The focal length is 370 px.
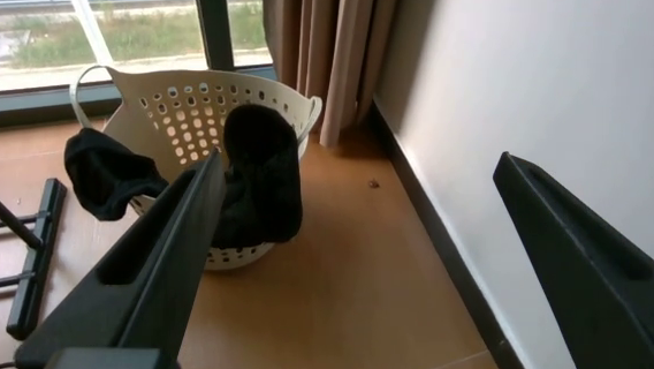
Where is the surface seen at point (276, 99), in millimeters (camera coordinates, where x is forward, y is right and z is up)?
(787, -106, 179)

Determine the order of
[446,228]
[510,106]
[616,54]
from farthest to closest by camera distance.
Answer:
1. [446,228]
2. [510,106]
3. [616,54]

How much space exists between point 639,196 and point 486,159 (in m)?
0.286

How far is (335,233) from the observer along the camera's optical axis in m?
0.932

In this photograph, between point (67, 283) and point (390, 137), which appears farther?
point (390, 137)

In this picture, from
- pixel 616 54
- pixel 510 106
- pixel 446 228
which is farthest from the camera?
pixel 446 228

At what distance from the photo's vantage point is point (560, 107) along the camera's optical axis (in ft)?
1.820

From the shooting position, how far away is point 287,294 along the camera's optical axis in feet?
2.698

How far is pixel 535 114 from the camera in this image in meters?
0.600

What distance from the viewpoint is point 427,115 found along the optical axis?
0.901 metres

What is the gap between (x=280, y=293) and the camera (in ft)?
2.700

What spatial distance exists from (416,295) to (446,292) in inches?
2.85

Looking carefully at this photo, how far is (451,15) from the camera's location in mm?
747

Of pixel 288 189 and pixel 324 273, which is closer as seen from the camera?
pixel 288 189

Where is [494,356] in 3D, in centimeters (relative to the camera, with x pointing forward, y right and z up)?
(76.5, 35.1, -36.1)

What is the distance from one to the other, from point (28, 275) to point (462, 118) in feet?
3.127

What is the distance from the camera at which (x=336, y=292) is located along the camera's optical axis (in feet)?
2.743

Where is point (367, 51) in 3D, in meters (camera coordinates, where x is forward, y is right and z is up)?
(0.950, 0.105, 0.341)

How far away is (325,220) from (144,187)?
46.1 centimetres

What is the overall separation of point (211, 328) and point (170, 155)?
392 millimetres

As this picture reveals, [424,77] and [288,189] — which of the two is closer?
[288,189]

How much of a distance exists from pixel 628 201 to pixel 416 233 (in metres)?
0.509

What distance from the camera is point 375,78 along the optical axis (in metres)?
1.041
